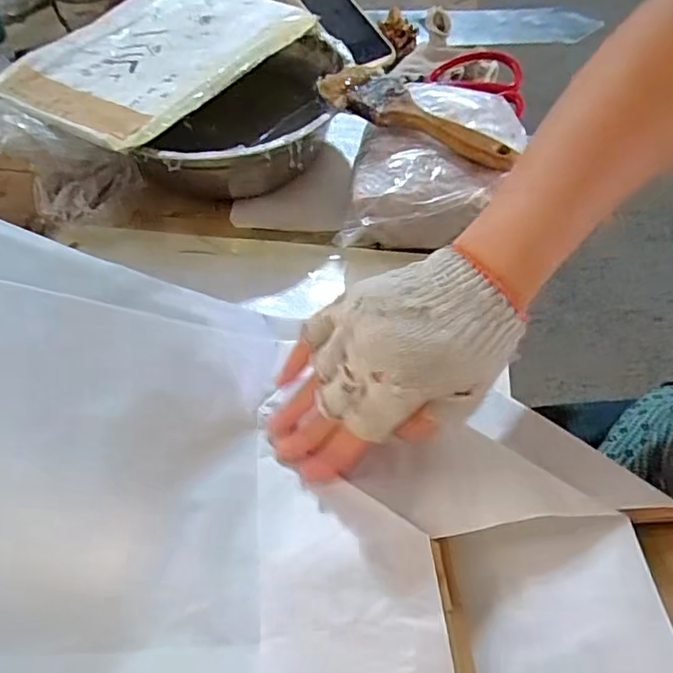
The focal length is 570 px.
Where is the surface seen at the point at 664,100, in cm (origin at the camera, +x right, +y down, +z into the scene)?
(17.1, -12.4, 29.7)

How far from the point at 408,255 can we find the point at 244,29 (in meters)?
0.269

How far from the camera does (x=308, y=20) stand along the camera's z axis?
0.523 m

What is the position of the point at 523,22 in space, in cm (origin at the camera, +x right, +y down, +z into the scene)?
(22.5, -37.8, 68.0)

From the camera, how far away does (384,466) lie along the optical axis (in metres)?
0.329

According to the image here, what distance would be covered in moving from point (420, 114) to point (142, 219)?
24.8 cm

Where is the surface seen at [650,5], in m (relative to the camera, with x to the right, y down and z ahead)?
(0.169, -0.179, 0.305)

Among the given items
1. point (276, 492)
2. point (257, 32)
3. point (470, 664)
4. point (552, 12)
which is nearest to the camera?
point (470, 664)

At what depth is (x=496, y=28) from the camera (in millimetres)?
680

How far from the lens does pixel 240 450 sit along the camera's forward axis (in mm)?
336

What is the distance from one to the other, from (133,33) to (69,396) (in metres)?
0.374

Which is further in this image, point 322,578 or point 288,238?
point 288,238

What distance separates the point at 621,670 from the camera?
10.18 inches

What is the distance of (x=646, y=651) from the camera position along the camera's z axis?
261 millimetres

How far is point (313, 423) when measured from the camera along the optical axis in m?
0.337

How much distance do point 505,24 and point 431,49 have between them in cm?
15.7

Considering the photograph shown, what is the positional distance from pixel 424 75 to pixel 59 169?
0.364 meters

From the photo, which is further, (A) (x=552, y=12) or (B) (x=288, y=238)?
(A) (x=552, y=12)

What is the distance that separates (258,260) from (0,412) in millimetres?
232

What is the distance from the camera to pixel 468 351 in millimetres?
284

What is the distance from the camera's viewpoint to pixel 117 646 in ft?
0.883

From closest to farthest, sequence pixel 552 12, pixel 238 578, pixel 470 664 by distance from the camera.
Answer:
pixel 470 664
pixel 238 578
pixel 552 12
